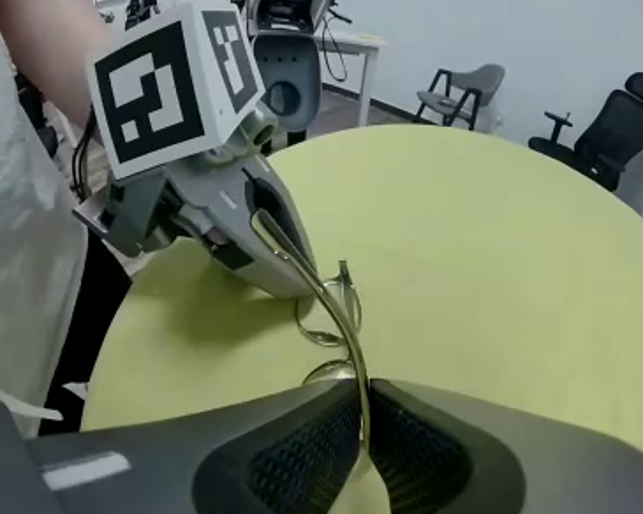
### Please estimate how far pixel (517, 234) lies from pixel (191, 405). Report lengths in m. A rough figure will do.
Roughly 0.39 meters in a straight line.

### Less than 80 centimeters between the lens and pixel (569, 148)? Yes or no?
No

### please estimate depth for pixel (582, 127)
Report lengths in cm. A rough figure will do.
Close to 122 centimeters.

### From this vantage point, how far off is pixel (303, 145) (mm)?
That's 397 millimeters.

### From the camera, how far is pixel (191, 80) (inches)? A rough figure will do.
4 inches, roughly.

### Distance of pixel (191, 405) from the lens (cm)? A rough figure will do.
About 17 centimeters from the camera.

